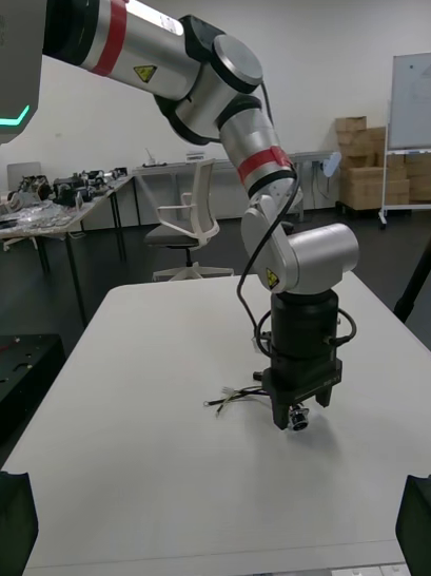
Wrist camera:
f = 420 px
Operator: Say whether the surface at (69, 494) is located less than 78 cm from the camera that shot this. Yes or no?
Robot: yes
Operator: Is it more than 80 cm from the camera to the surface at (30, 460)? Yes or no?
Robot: no
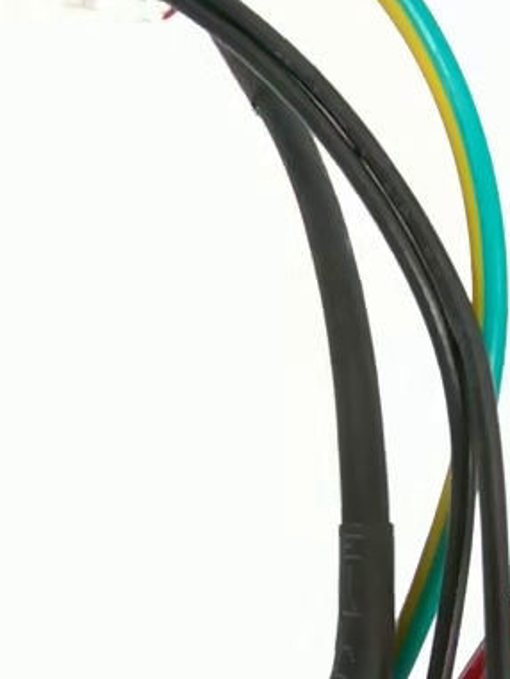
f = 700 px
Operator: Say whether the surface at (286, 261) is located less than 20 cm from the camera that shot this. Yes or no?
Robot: no
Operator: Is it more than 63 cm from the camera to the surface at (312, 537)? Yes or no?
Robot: no
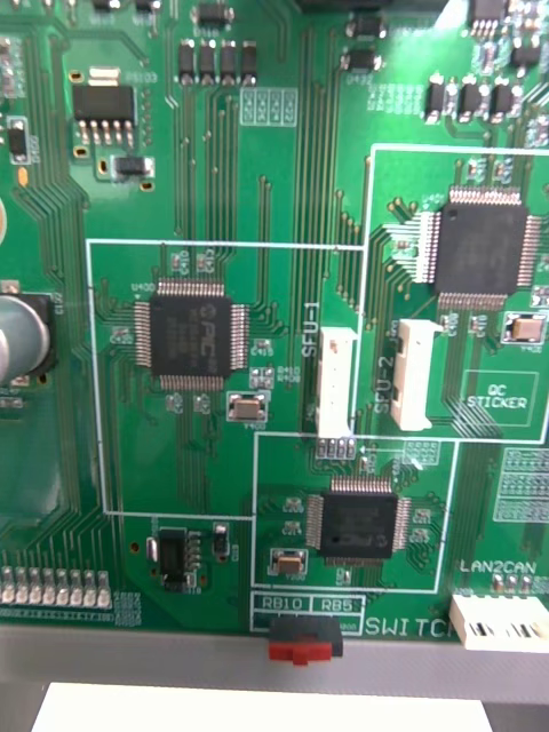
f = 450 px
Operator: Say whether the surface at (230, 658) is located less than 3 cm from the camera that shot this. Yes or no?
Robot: no
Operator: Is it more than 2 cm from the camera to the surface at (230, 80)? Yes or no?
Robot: yes
